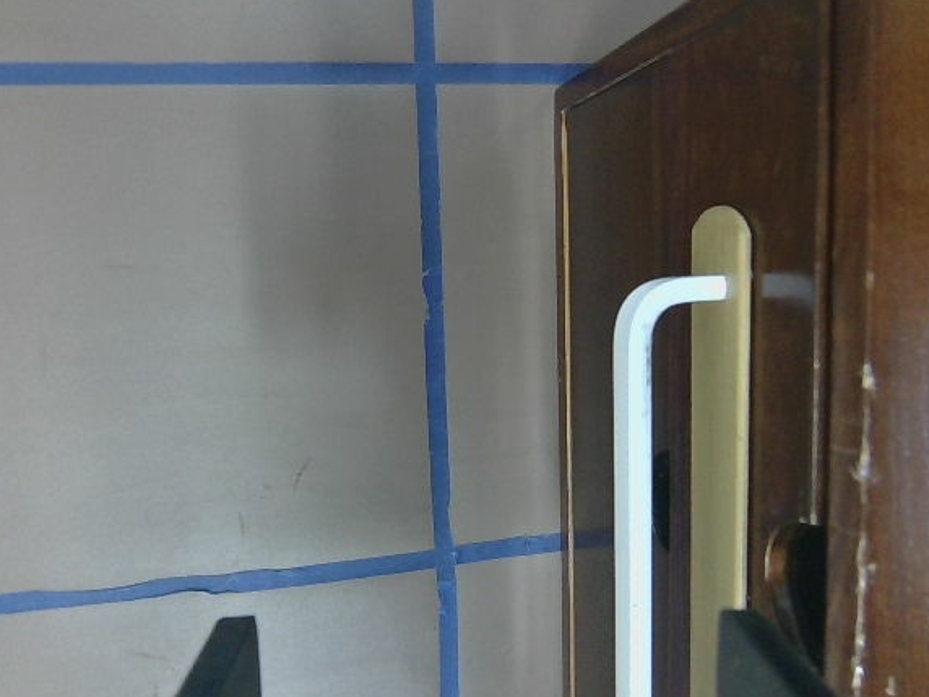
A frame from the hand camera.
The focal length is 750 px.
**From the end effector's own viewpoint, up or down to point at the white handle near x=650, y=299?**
Go up to aim at the white handle near x=650, y=299.

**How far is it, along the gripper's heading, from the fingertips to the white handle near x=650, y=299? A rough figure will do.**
The white handle near x=650, y=299: 7 cm.

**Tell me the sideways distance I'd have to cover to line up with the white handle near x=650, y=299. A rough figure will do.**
5 cm right to line up with the white handle near x=650, y=299.

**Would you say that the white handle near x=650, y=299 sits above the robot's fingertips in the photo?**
Yes.

